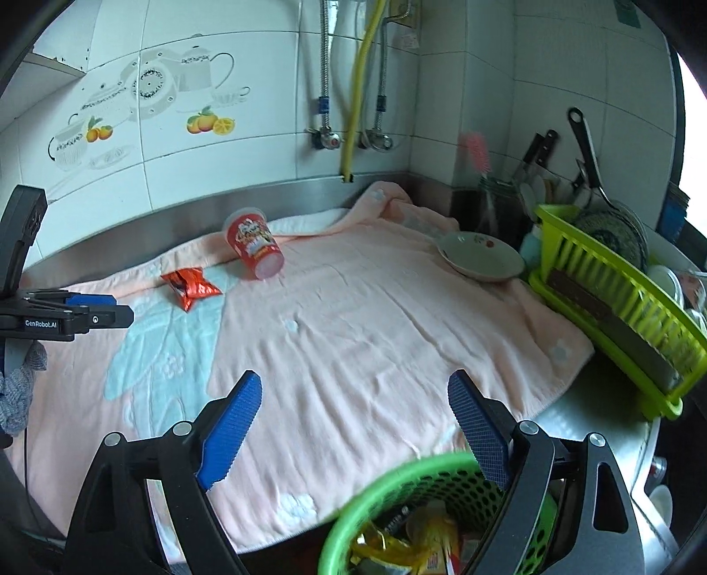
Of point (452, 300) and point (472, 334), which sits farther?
point (452, 300)

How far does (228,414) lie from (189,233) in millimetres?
520

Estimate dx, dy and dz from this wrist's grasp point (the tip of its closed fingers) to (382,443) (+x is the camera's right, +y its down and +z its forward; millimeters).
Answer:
(27, 99, 104)

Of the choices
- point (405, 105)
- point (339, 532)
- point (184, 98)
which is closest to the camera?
point (339, 532)

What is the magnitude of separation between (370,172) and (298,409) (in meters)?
0.58

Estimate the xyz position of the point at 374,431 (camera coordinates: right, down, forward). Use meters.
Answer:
(0.021, 0.127, 0.242)

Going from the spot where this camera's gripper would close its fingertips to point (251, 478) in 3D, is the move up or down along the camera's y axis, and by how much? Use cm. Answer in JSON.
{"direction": "down", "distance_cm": 12.3}

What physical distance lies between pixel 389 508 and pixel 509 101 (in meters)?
0.94

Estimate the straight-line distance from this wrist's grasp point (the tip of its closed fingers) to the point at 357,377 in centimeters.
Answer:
17.1

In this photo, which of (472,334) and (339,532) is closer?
(339,532)

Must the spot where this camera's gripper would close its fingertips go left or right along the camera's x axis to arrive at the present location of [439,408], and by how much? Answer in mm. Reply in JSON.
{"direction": "right", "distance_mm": 91}

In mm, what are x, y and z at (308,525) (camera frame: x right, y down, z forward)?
(-43, 215, 192)

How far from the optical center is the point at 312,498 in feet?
0.62

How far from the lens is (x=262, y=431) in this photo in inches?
9.19

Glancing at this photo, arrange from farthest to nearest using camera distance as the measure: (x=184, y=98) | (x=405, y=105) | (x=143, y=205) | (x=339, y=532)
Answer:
(x=405, y=105), (x=143, y=205), (x=184, y=98), (x=339, y=532)

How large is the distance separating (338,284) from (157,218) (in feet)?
1.28

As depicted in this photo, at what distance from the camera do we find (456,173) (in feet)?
1.85

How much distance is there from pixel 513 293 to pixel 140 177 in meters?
0.73

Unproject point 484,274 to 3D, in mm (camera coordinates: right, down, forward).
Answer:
(232, -46, 437)

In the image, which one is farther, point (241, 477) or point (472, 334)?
point (472, 334)

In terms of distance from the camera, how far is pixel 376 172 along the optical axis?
2.092 feet

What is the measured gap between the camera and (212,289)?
0.40 m

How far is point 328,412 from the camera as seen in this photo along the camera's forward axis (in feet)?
0.84

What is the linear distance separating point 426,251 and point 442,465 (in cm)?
39.5

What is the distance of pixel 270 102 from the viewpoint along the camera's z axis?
0.42 meters

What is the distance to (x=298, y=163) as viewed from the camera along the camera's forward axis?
1.764 feet

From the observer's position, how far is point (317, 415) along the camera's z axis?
0.25 metres
